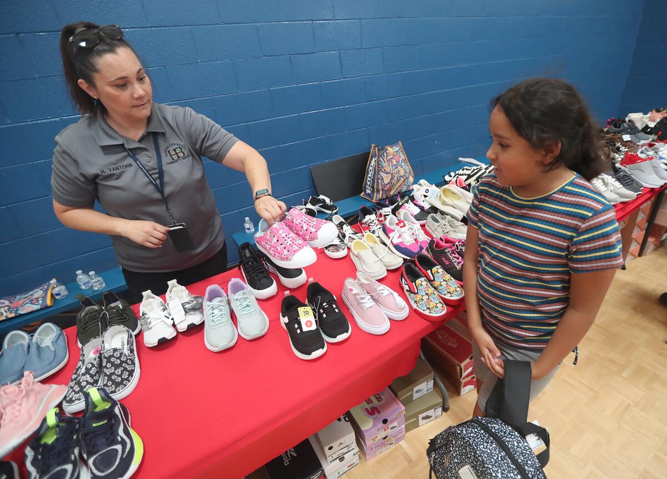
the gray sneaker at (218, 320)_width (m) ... 0.07
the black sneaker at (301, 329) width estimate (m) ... 0.08
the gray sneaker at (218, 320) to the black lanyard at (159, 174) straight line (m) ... 0.45
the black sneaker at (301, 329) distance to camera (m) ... 0.95
